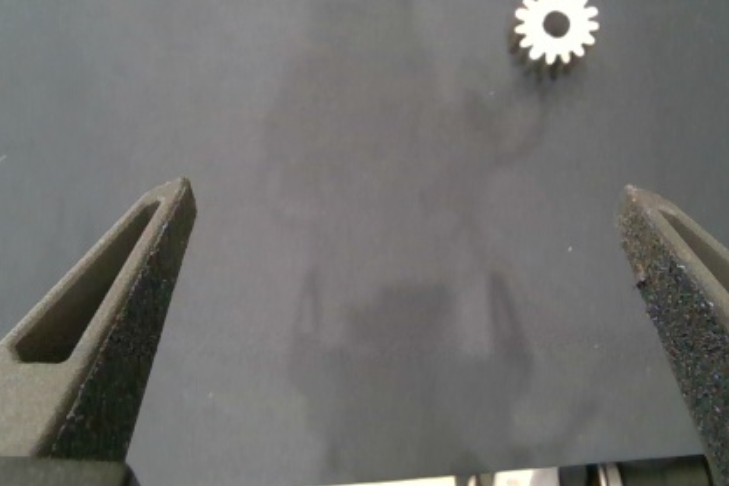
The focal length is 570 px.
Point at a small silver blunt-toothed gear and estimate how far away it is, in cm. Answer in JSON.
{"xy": [555, 27], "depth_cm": 30.9}
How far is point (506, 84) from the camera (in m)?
0.321
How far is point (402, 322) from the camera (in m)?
0.317
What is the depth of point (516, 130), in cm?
31.9
